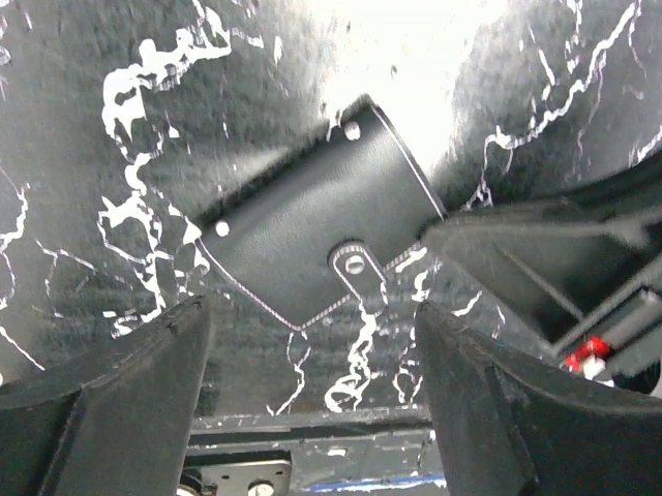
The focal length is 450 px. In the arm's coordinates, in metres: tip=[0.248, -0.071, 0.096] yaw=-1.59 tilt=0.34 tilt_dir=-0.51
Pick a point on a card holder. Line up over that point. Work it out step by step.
Card holder: pixel (311, 243)
Where the gripper would land: (287, 208)
Gap right in the image: about 0.011 m
Gap up in the image: about -0.021 m
Image right, in the arm's axes = (cos(yaw), sin(yaw)) = (cos(-1.59), sin(-1.59)) = (-0.019, -1.000)
Image up, in the arm's axes = (-sin(yaw), cos(yaw)) = (1.000, -0.019)
Move = gap right * image right + gap up * image up = 0.011 * (-0.019, -1.000) + (-0.021) * (1.000, -0.019) = (-0.021, -0.011) m
Target = tip + move = (0.248, -0.071) + (-0.021, -0.011) = (0.227, -0.082) m
Length of the move = sqrt((-0.021)^2 + (-0.011)^2) = 0.024 m
Lined up before moving (within 0.02 m)? 0.024 >= 0.02, so no
